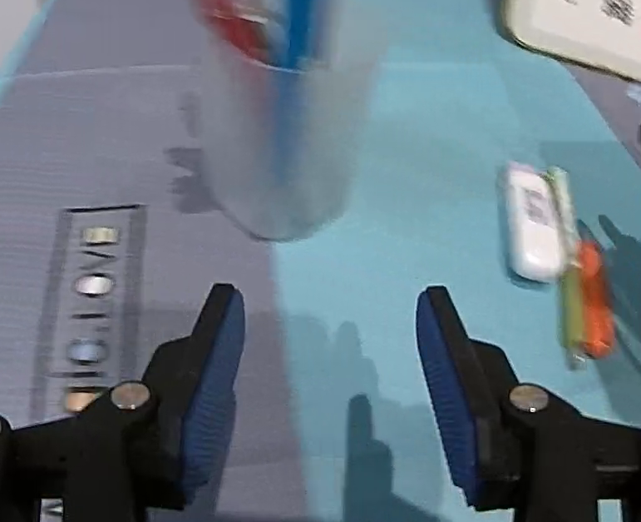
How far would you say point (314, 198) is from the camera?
21.8cm

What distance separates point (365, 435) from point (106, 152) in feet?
0.618

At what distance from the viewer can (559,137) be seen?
0.304 m

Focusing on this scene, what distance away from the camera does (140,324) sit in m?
0.199

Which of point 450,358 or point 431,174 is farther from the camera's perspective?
point 431,174

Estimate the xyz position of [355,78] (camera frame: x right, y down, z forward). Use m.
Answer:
(0.012, -0.065, 0.173)

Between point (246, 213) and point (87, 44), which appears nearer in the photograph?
point (246, 213)

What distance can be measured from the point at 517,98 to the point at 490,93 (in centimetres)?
2.1

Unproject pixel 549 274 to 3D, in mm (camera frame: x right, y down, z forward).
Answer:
(106, 9, 222)

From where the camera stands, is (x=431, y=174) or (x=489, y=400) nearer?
(x=489, y=400)

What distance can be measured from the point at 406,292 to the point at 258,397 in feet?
0.264

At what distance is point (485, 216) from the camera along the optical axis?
0.256 m

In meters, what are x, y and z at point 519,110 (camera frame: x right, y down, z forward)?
(0.135, -0.099, 0.316)

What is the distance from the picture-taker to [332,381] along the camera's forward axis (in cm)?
19.6

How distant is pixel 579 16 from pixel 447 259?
0.271 metres

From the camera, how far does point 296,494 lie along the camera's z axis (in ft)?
0.549

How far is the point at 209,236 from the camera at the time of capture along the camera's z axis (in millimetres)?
230

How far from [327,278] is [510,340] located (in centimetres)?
8.6

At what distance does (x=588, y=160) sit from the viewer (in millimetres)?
295

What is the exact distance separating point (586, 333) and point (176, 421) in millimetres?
196

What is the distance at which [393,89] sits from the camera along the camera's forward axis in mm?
310

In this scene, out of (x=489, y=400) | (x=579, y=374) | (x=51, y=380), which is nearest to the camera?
(x=489, y=400)

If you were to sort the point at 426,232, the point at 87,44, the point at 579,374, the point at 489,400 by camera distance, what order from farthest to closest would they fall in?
the point at 87,44 > the point at 426,232 > the point at 579,374 > the point at 489,400
